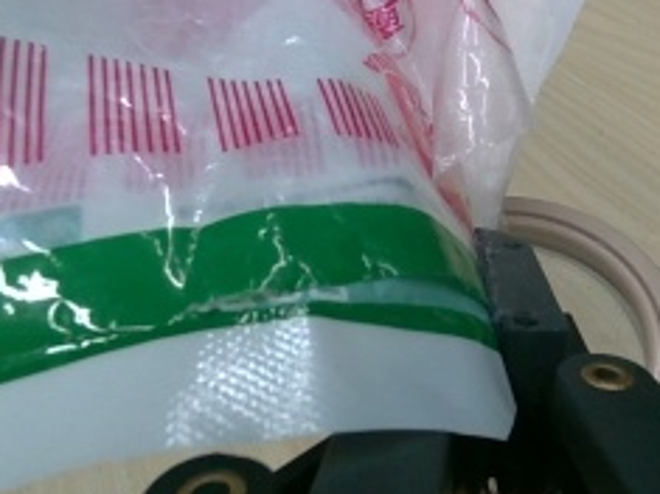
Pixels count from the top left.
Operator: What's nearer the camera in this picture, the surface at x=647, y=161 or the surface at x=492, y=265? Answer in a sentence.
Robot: The surface at x=492, y=265 is closer to the camera.
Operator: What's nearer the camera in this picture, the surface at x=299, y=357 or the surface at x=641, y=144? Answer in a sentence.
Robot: The surface at x=299, y=357 is closer to the camera.
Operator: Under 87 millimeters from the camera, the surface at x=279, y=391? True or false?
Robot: True
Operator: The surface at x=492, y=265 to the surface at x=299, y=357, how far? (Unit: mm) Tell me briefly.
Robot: Roughly 43 millimeters.
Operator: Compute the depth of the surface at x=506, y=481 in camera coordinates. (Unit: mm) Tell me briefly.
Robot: Estimated at 76 millimeters.
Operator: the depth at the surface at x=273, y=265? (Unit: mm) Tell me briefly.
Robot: Maybe 73 millimeters.
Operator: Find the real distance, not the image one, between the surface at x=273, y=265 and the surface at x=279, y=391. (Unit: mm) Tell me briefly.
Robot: About 14 millimeters, straight-line.
